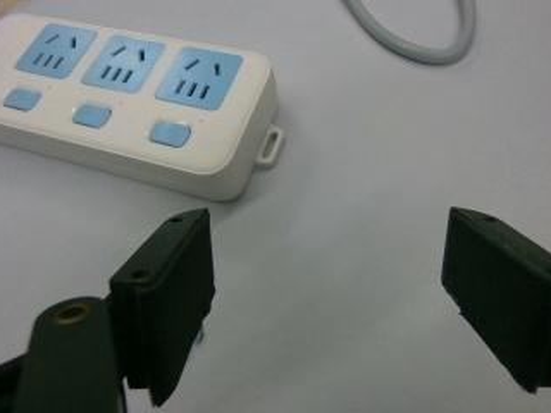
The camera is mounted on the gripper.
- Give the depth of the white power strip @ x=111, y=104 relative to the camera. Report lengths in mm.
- 181 millimetres
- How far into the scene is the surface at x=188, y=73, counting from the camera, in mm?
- 182 millimetres
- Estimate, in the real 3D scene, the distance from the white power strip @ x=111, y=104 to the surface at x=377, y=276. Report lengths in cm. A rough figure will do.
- 15 centimetres
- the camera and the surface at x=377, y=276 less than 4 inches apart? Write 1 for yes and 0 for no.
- 0
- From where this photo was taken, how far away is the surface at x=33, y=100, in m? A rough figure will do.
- 0.19 metres
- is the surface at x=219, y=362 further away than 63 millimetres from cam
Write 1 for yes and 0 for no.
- 1
